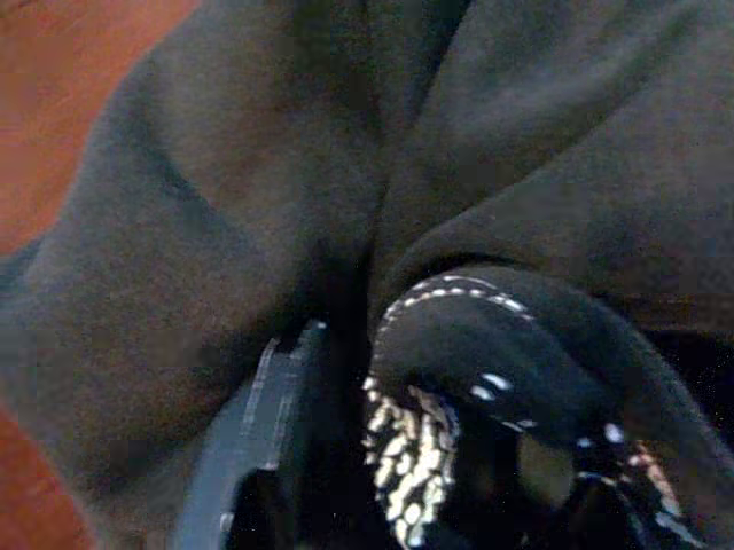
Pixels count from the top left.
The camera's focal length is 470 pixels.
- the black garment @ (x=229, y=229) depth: 3 inches
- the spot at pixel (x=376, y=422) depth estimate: 3 inches
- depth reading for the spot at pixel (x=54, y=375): 3 inches
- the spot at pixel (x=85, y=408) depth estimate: 3 inches
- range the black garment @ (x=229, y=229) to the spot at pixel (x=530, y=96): 2 inches
